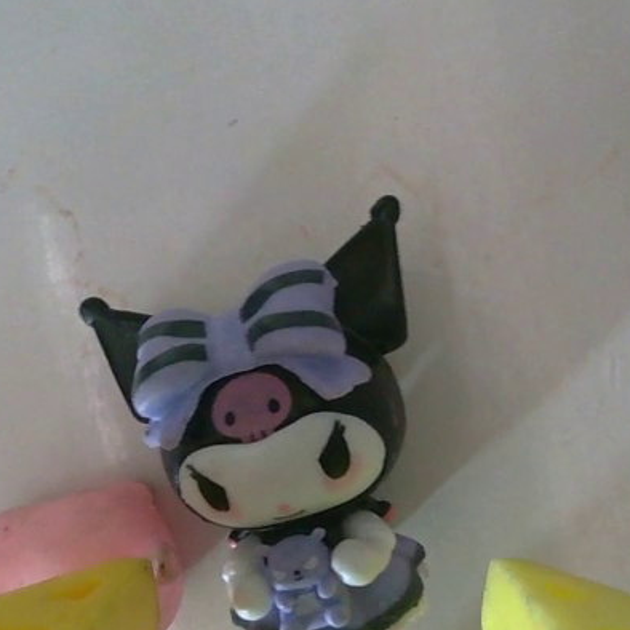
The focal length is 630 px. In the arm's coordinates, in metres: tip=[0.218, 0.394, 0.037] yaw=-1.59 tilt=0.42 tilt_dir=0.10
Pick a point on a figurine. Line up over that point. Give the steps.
Figurine: at (271, 405)
Going straight down, the gripper lands at: (320, 590)
Gap right in the picture ≈ -0.007 m
Gap up in the picture ≈ 0.028 m
Picture right, in the arm's axes = (cos(yaw), sin(yaw)) = (cos(-1.59), sin(-1.59)) = (-0.019, -1.000)
Picture up, in the arm's axes = (-sin(yaw), cos(yaw)) = (1.000, -0.019)
Move = gap right × picture right + gap up × picture up = -0.007 × (-0.019, -1.000) + 0.028 × (1.000, -0.019) = (0.028, 0.006) m
New position = tip + move = (0.218, 0.394) + (0.028, 0.006) = (0.246, 0.400) m
Distance to move = √(0.028² + 0.006²) = 0.029 m
Lined up before moving (within 0.02 m)? 0.029 ≥ 0.02, so no
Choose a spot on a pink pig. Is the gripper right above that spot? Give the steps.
Pink pig: at (35, 542)
Going straight down, the gripper lands at: (320, 590)
Gap right in the picture ≈ -0.045 m
Gap up in the picture ≈ 0.005 m
Picture right, in the arm's axes = (cos(yaw), sin(yaw)) = (cos(-1.59), sin(-1.59)) = (-0.019, -1.000)
Picture up, in the arm's axes = (-sin(yaw), cos(yaw)) = (1.000, -0.019)
Move = gap right × picture right + gap up × picture up = -0.045 × (-0.019, -1.000) + 0.005 × (1.000, -0.019) = (0.006, 0.045) m
New position = tip + move = (0.218, 0.394) + (0.006, 0.045) = (0.224, 0.439) m
Distance to move = √(0.006² + 0.045²) = 0.045 m
Lined up (within 0.02 m)? 0.045 ≥ 0.02, so no
